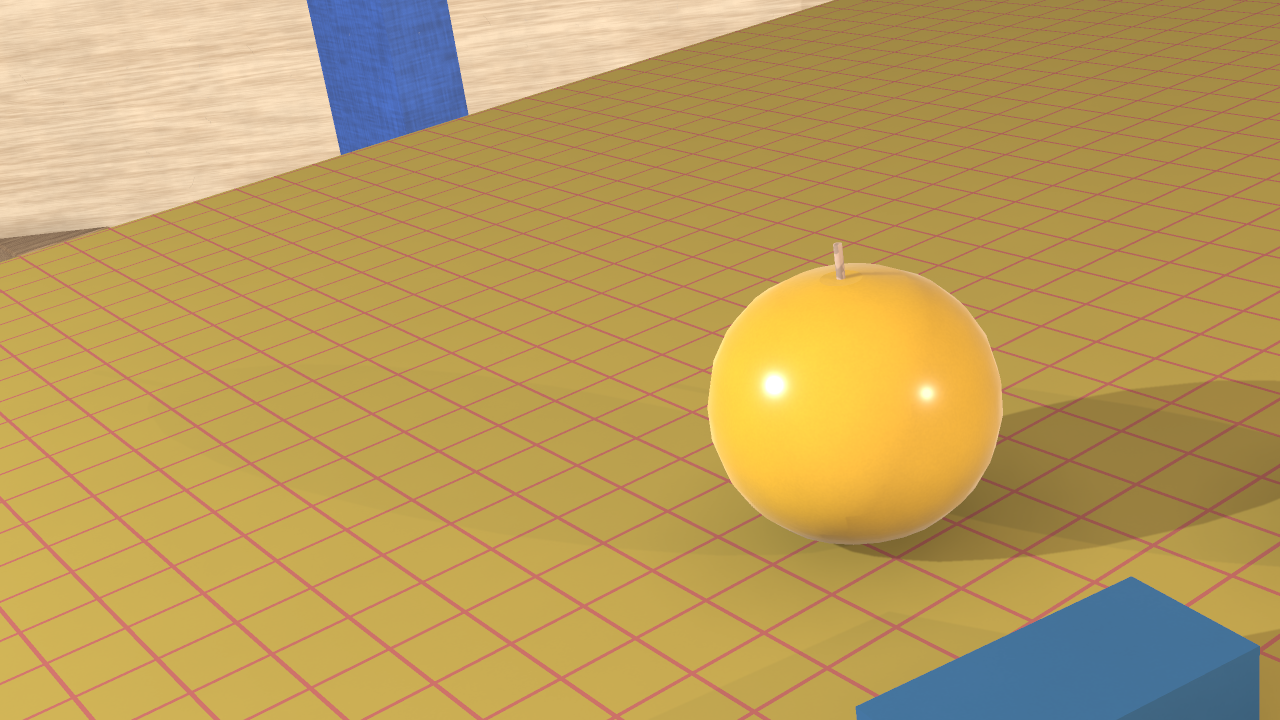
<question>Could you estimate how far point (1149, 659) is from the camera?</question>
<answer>~0.368 m</answer>
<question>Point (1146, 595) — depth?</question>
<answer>~0.391 m</answer>
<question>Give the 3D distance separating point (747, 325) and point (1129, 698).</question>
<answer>~0.154 m</answer>
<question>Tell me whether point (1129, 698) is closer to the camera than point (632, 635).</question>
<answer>Yes</answer>
